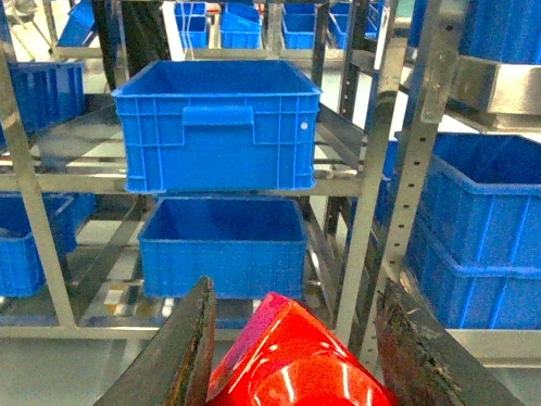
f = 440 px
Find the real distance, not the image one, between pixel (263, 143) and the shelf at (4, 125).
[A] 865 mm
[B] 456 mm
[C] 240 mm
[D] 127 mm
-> B
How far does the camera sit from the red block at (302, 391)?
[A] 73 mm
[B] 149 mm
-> A
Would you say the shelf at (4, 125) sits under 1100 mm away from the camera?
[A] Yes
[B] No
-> A
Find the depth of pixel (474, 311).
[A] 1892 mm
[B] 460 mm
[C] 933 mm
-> C
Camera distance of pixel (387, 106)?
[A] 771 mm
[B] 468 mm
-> A
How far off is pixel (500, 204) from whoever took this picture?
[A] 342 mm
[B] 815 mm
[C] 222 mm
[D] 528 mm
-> B
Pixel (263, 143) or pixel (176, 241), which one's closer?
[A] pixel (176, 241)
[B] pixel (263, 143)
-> B
